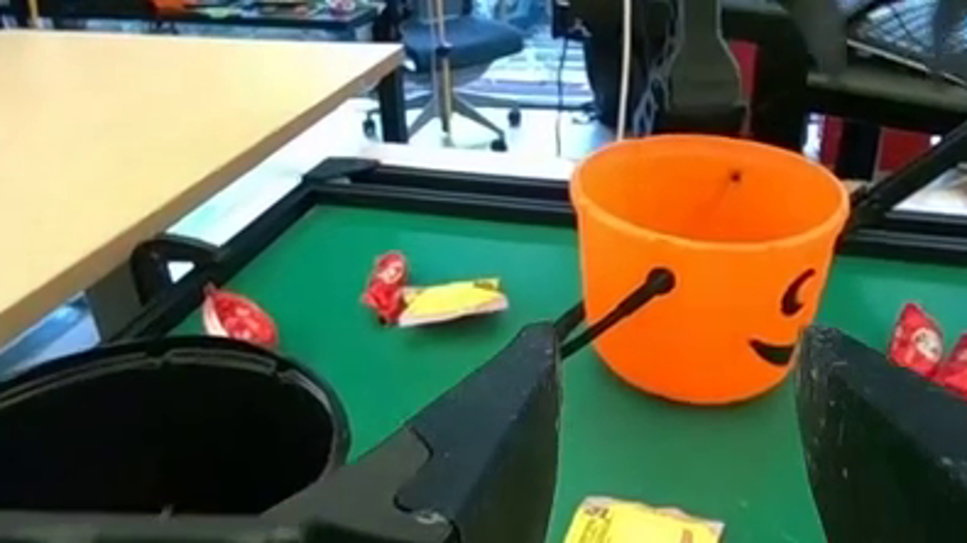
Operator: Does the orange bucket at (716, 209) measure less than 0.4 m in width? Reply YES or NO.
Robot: YES
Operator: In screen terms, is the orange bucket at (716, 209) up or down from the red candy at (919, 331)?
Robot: Up
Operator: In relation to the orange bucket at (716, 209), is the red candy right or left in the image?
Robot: Right
